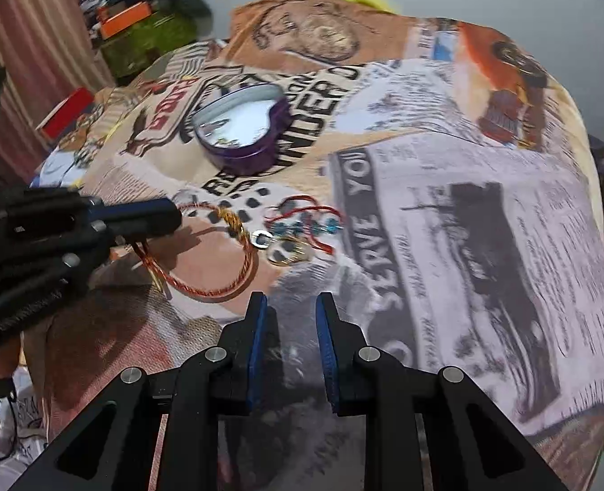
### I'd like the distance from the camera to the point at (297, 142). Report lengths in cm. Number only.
25.1

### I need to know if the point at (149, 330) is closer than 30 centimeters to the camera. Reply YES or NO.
YES.

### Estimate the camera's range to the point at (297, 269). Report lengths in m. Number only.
0.148

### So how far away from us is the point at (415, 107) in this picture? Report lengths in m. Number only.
0.239

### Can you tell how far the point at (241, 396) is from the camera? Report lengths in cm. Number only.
6.5

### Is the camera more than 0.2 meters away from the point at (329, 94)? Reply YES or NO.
YES.

